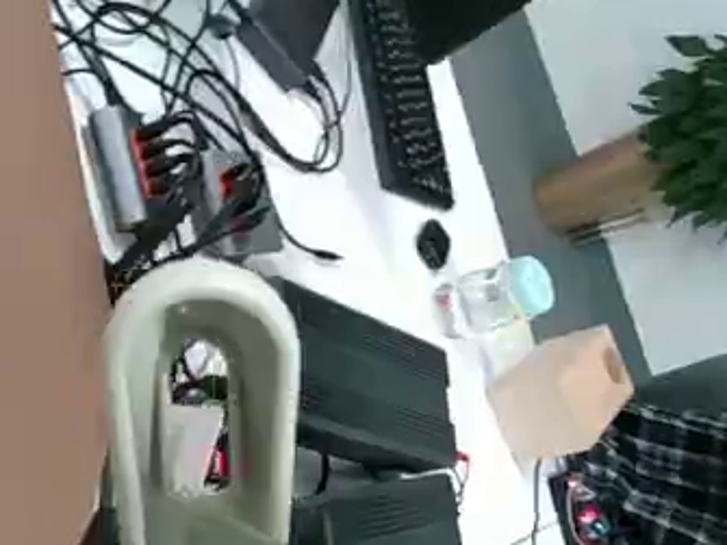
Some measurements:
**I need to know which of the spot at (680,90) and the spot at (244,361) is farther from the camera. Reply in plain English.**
The farther one is the spot at (680,90).

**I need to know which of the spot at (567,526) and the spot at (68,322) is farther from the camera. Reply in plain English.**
The farther one is the spot at (567,526).

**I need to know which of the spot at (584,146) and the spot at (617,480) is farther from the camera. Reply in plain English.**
The farther one is the spot at (584,146).

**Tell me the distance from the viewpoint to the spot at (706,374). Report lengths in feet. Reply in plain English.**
Close to 5.9 feet.

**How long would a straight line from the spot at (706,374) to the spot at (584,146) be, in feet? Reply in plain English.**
About 5.9 feet, straight-line.

